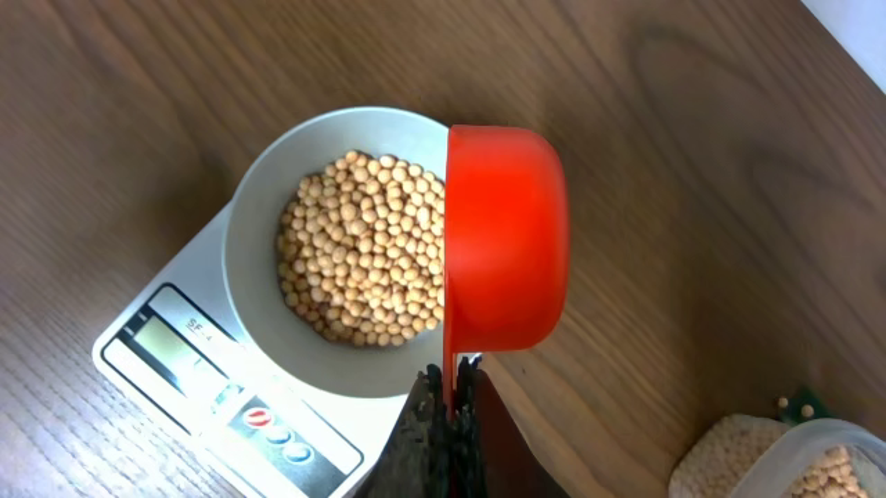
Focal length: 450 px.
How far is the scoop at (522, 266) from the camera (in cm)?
9.6
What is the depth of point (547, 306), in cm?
9.3
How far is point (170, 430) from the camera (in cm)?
23.6
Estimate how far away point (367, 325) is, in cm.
21.9
